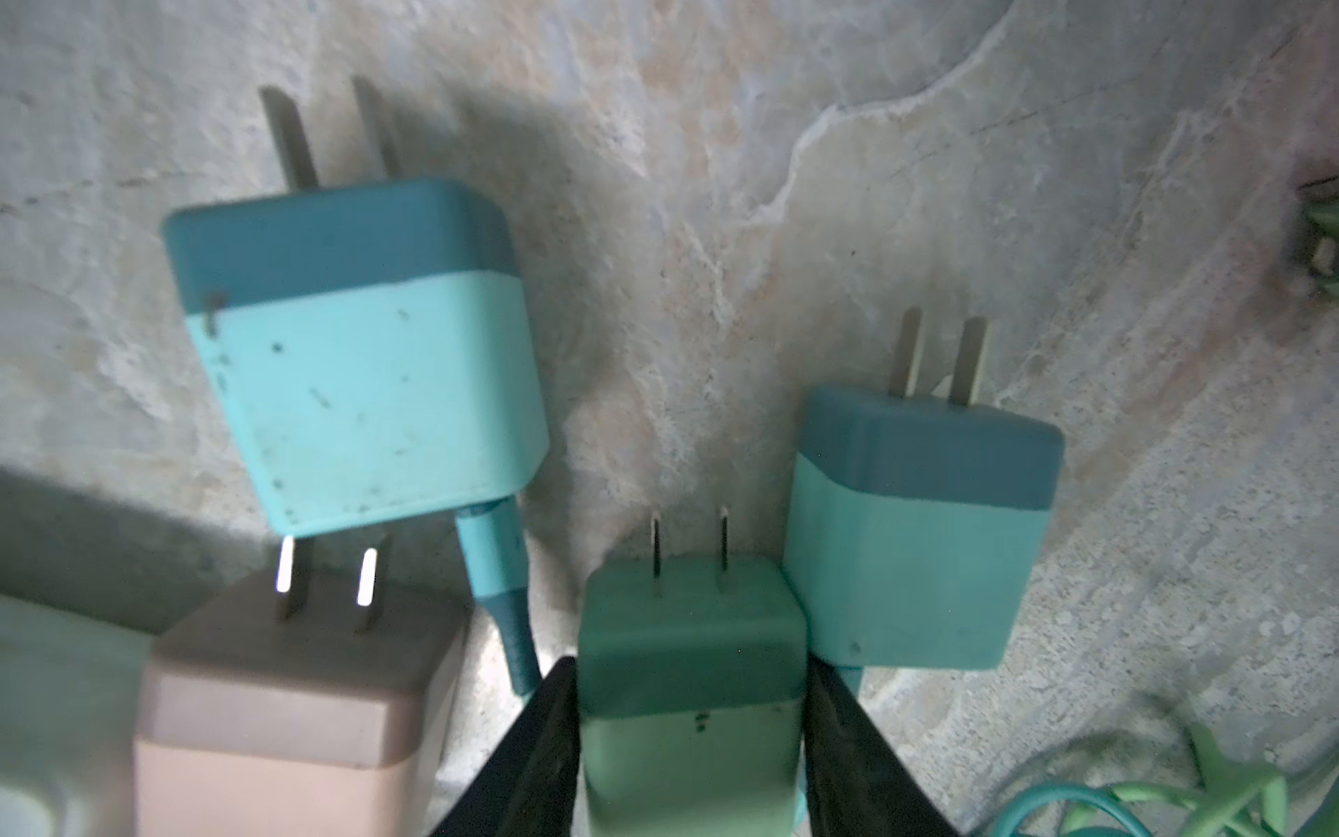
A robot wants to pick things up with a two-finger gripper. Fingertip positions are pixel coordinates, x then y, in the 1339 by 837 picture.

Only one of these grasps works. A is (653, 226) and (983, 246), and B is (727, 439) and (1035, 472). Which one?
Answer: B

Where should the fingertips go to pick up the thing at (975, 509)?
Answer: [[846, 301], [936, 677]]

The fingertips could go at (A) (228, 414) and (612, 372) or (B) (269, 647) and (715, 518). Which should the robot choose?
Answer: A

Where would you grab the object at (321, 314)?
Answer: [[167, 444], [668, 332]]

